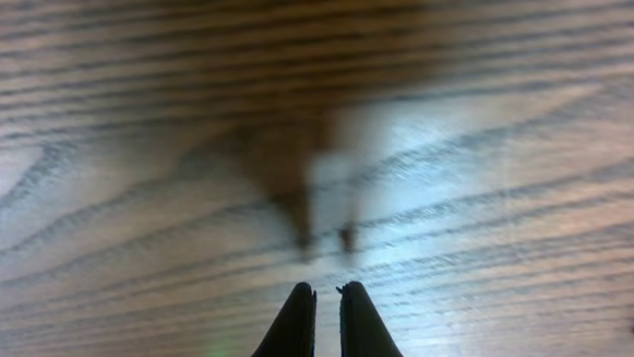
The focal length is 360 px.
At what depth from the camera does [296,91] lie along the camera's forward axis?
71 millimetres

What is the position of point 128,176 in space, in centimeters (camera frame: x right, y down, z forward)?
(-4.6, -0.1, 8.7)

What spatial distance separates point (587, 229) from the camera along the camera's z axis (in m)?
0.09

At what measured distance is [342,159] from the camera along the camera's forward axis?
8.0 centimetres

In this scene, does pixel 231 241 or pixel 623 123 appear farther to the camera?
pixel 231 241

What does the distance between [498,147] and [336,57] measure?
0.132 ft

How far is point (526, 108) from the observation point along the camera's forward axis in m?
0.07

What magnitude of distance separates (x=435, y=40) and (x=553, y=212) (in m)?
0.06

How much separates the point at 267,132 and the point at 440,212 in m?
0.05

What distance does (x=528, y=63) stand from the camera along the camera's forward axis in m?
0.07

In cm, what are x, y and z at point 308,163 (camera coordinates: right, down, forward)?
(-0.2, -0.4, 8.2)

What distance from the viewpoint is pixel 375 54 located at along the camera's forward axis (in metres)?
0.07

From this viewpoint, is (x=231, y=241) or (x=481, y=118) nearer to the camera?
(x=481, y=118)

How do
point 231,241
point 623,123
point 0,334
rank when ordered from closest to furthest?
point 623,123 → point 231,241 → point 0,334

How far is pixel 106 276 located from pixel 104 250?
1.3 cm

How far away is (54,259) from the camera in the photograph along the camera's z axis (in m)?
0.11

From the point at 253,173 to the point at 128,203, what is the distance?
0.04 meters

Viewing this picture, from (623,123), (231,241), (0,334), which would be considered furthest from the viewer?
(0,334)

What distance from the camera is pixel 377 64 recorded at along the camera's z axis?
6.7 centimetres

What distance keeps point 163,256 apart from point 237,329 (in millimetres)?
42

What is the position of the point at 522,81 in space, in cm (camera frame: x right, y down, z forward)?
(3.9, -1.9, 6.7)

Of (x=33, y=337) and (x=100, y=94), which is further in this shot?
(x=33, y=337)

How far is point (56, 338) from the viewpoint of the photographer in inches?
5.58
